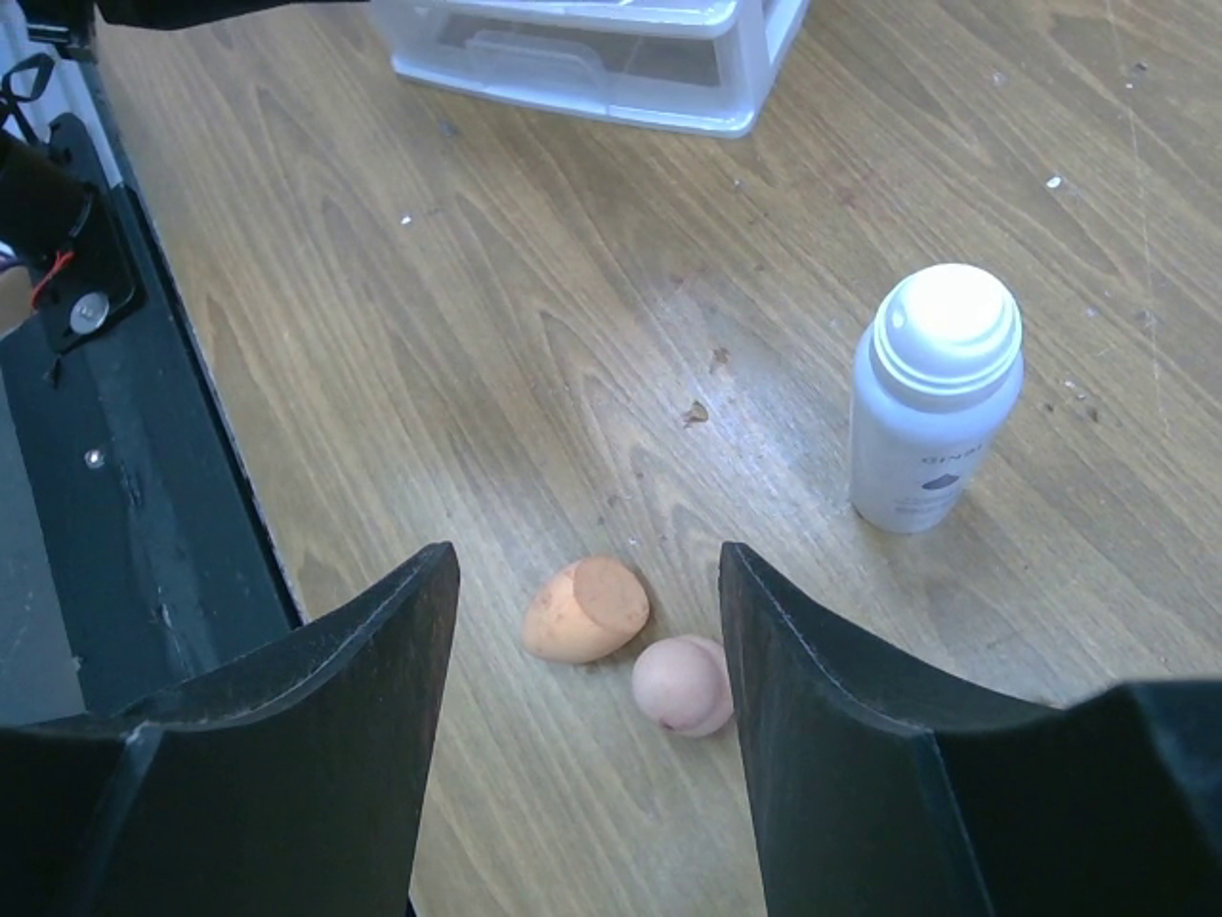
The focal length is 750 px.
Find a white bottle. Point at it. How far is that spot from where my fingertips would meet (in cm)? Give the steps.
Where the fingertips would meet: at (585, 562), depth: about 14.9 cm
White bottle: at (940, 352), depth: about 17.0 cm
Ahead = object depth - fingertip depth = 17.0 - 14.9 = 2.1 cm
Right of the fingertips: about 8.0 cm
Down from the fingertips: about -4.5 cm
Total distance = sqrt(ahead^2 + right^2 + down^2) = sqrt(2.1^2 + 8.0^2 + (-4.5)^2) = 9.4 cm
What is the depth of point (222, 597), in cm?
38.8
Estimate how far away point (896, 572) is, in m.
0.301
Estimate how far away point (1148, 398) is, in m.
0.293
